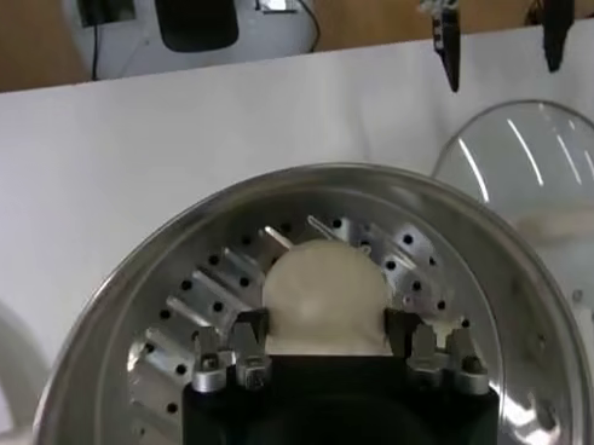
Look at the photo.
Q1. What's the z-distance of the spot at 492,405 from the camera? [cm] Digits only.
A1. 14.0

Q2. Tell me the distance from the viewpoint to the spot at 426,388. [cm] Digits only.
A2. 14.7

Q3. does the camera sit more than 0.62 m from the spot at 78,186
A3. Nope.

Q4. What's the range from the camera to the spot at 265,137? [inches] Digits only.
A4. 16.0

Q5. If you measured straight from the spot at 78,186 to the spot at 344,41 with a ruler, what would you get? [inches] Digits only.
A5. 40.2

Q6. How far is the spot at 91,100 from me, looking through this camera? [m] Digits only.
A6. 0.381

